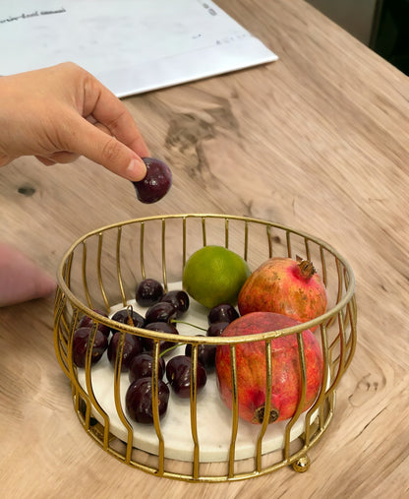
What's the range from the camera to the green lime (cm)? -> about 84 centimeters
In this picture, how far from the camera is the round metal fruit basket at pixel (204, 411) (cm)? -> about 76 centimeters
the red pomegranate at pixel (259, 368) further than 30 centimeters from cam
(yes/no) -> yes
how far away is the gold basket rim from the camera in this shot
[cm] -> about 68 centimeters
